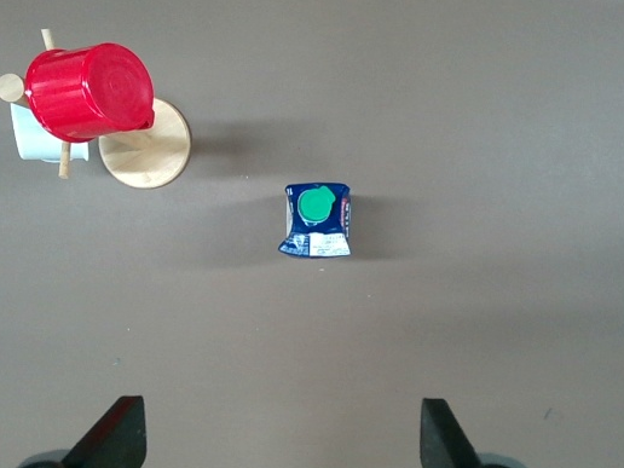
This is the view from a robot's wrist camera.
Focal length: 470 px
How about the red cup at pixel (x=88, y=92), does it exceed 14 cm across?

No.

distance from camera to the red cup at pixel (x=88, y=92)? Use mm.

352 mm.

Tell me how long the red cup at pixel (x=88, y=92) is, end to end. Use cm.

9.8 cm.

